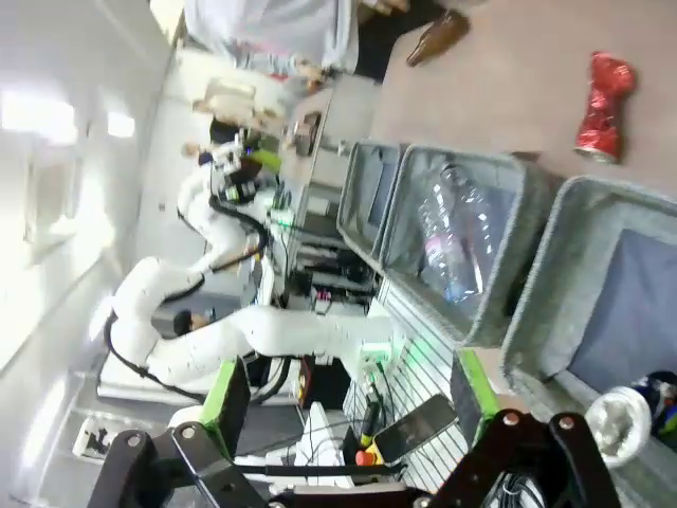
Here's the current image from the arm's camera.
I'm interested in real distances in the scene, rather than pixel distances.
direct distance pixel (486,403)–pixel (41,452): 140.8 inches
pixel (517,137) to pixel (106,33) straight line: 136.8 inches
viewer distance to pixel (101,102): 109.7 inches
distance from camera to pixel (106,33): 95.6 inches
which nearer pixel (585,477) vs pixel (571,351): pixel (585,477)
